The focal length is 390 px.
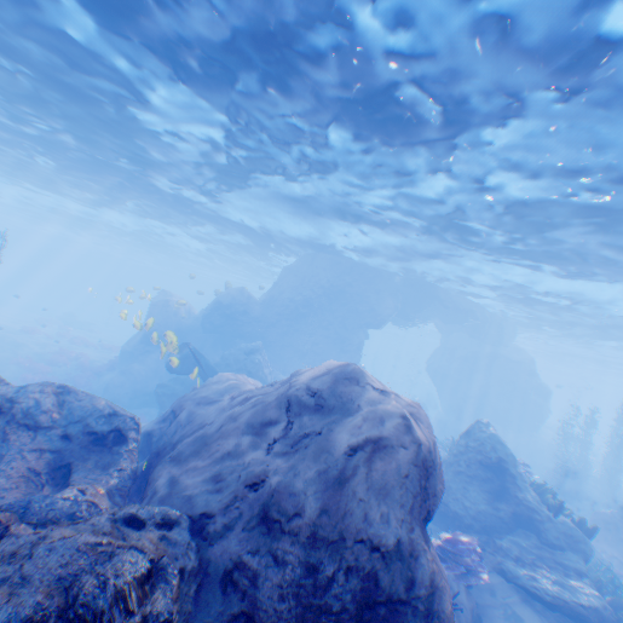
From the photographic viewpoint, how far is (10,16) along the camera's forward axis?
10970mm

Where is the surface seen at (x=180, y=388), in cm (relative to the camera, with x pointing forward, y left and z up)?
(2073, 719, -426)

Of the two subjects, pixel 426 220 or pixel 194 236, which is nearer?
pixel 426 220

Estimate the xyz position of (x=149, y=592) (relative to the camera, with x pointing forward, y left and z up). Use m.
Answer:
(2.92, 1.28, -2.21)

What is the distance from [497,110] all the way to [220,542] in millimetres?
11158

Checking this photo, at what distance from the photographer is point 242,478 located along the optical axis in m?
4.83

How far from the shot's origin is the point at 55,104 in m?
15.9

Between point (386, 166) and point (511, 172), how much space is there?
4009mm

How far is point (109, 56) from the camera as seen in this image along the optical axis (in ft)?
38.4

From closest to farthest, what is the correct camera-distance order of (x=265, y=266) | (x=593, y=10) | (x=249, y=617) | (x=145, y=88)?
(x=249, y=617), (x=593, y=10), (x=145, y=88), (x=265, y=266)

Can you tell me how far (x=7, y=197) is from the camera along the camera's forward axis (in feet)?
137

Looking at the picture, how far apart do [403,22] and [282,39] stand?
9.53 ft

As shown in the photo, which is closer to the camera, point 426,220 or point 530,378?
point 426,220

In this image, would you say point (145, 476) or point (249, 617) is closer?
point (249, 617)

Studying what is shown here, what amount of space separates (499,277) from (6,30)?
25254mm

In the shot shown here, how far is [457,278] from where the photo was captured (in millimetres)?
27183

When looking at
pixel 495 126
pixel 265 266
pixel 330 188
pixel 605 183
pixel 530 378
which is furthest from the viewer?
pixel 265 266

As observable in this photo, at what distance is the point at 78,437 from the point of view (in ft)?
23.3

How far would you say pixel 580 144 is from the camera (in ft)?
34.9

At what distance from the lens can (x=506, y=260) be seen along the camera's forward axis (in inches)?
828

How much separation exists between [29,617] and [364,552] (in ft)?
9.68

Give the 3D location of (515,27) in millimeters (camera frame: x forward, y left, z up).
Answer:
(7757, -3871, 5402)

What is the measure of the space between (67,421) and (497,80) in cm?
1171
